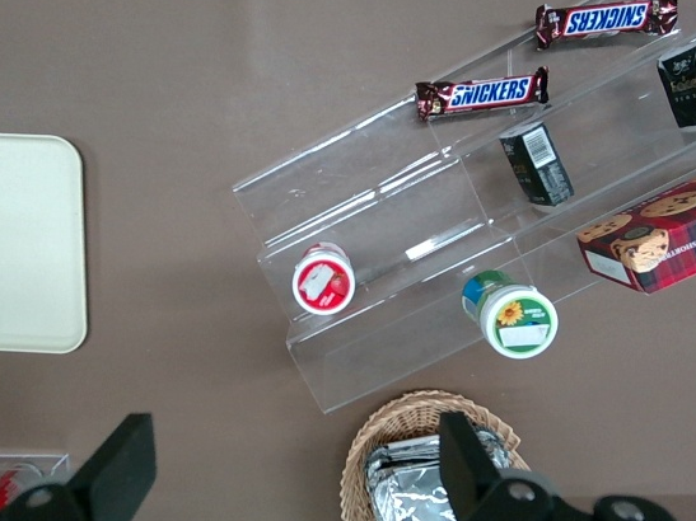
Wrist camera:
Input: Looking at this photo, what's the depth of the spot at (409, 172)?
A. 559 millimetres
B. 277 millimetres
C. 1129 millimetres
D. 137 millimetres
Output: A.
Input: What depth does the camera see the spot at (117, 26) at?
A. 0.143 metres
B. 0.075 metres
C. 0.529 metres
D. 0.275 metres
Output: C.
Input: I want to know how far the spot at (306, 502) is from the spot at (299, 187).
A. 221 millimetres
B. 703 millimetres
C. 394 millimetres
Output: C.
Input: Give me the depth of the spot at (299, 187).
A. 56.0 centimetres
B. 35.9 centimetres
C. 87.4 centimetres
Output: A.
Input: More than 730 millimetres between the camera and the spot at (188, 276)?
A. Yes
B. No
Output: B.
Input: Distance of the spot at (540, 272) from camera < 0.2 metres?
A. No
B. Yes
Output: A.
